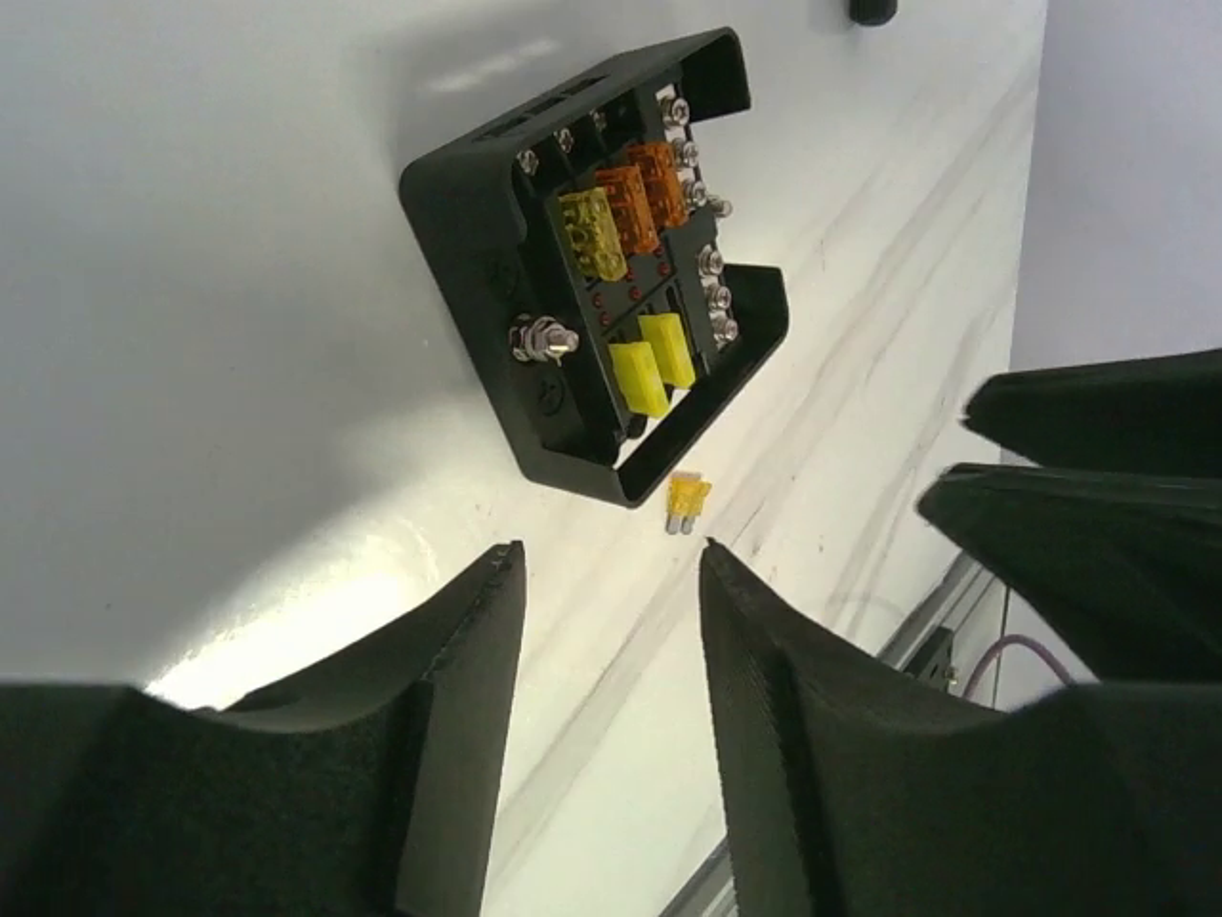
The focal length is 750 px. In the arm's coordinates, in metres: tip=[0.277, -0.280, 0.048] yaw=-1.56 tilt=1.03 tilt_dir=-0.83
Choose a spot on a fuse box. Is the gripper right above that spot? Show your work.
Fuse box: at (566, 220)
Going straight down, the gripper lands at: (438, 507)
Gap right in the image ≈ 0.017 m
Gap up in the image ≈ 0.065 m
Image right, in the arm's axes = (cos(yaw), sin(yaw)) = (cos(-1.56), sin(-1.56)) = (0.011, -1.000)
Image up, in the arm's axes = (-sin(yaw), cos(yaw)) = (1.000, 0.011)
Move = gap right * image right + gap up * image up = 0.017 * (0.011, -1.000) + 0.065 * (1.000, 0.011) = (0.065, -0.016) m
Target = tip + move = (0.277, -0.280) + (0.065, -0.016) = (0.342, -0.296) m
Distance to move = sqrt(0.065^2 + (-0.016)^2) = 0.067 m
Lined up (within 0.02 m)? 0.067 >= 0.02, so no
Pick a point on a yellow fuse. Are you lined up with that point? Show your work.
Yellow fuse: at (659, 329)
Going straight down, the gripper lands at: (438, 507)
Gap right in the image ≈ 0.041 m
Gap up in the image ≈ 0.041 m
Image right, in the arm's axes = (cos(yaw), sin(yaw)) = (cos(-1.56), sin(-1.56)) = (0.011, -1.000)
Image up, in the arm's axes = (-sin(yaw), cos(yaw)) = (1.000, 0.011)
Move = gap right * image right + gap up * image up = 0.041 * (0.011, -1.000) + 0.041 * (1.000, 0.011) = (0.041, -0.041) m
Target = tip + move = (0.277, -0.280) + (0.041, -0.041) = (0.318, -0.321) m
Distance to move = sqrt(0.041^2 + (-0.041)^2) = 0.058 m
Lined up (within 0.02 m)? 0.058 >= 0.02, so no
